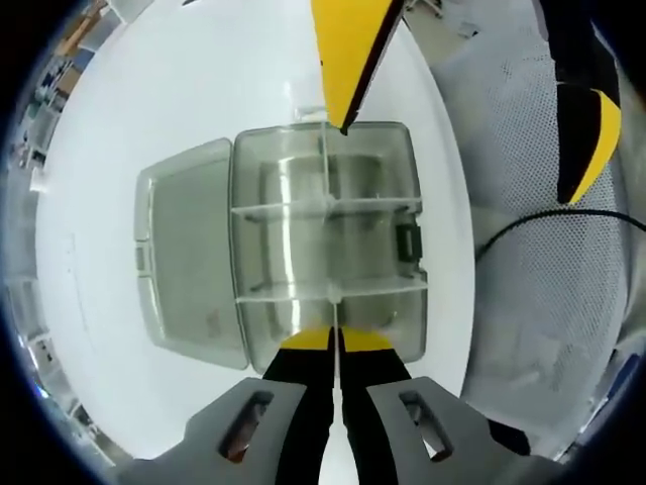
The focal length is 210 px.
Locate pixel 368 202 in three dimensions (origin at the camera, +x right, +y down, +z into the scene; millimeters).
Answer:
(21, -18, 120)

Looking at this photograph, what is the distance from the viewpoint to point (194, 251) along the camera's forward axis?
14.5 cm

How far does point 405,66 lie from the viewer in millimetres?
181

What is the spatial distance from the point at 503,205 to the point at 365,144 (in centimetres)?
15.9

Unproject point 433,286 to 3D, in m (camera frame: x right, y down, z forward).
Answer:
(0.090, 0.046, 0.172)

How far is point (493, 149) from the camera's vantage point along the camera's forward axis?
0.165 metres

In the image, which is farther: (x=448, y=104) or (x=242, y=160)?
(x=448, y=104)

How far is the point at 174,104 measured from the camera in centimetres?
16.2

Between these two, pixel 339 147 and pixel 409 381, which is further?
pixel 339 147

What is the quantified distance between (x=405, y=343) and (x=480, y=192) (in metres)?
0.174

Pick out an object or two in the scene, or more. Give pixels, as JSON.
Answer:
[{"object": "thin clear divider", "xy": [330, 207]}]

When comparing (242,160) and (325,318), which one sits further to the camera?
(325,318)

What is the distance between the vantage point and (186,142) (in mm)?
163

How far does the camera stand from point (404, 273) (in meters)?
0.145

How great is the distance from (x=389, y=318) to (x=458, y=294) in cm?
7.5

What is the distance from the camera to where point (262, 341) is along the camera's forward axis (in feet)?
0.458

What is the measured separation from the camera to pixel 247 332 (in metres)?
0.126

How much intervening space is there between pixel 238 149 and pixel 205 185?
0.046 meters
